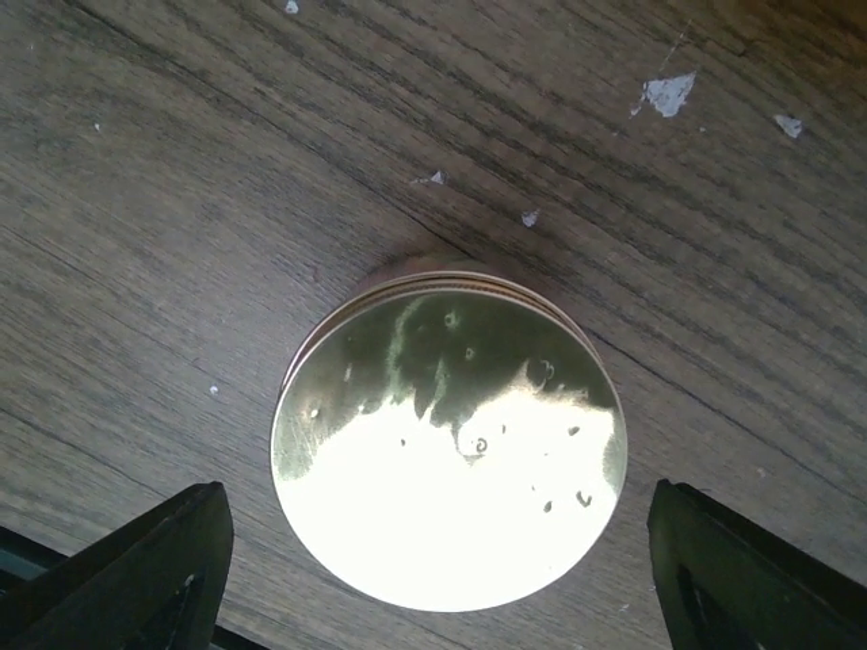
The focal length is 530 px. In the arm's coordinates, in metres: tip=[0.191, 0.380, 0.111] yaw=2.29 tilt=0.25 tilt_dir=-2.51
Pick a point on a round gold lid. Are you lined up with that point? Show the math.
Round gold lid: pixel (450, 432)
Going straight down, the gripper lands at: (436, 454)
Error right in the image ≈ 0.003 m
Error up in the image ≈ 0.005 m
Image right, in the arm's axes = (cos(yaw), sin(yaw)) = (cos(2.29), sin(2.29)) = (-0.659, 0.752)
Image up, in the arm's axes = (-sin(yaw), cos(yaw)) = (-0.752, -0.659)
Move = error right × image right + error up × image up = 0.003 × (-0.659, 0.752) + 0.005 × (-0.752, -0.659) = (-0.006, -0.001) m
Goal = tip + move = (0.191, 0.380) + (-0.006, -0.001) = (0.185, 0.379) m
Distance to move = √((-0.006)² + (-0.001)²) = 0.006 m
Lined up (within 0.02 m)? 0.006 < 0.02, so yes
